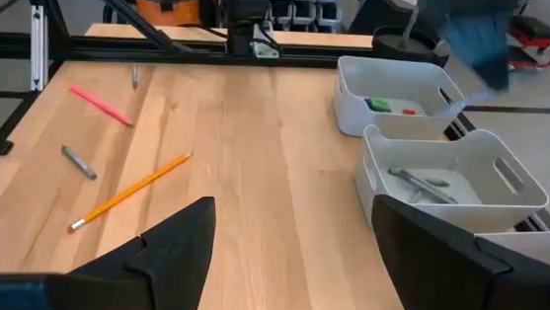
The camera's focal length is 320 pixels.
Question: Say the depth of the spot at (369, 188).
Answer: 408 mm

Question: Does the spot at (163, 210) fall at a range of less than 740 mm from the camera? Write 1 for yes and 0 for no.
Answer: 1

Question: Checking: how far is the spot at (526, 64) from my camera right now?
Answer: 2665 mm

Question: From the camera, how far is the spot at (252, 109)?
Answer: 577 mm

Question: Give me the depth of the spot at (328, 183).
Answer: 467 mm

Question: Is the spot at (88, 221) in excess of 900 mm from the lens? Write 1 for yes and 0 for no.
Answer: 0

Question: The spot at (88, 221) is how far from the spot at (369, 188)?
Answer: 349 mm

